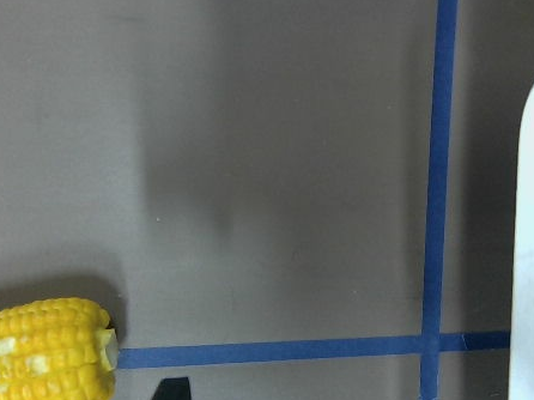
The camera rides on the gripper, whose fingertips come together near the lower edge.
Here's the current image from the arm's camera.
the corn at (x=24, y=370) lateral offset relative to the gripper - left: 12 cm
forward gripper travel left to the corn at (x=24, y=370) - 4 cm
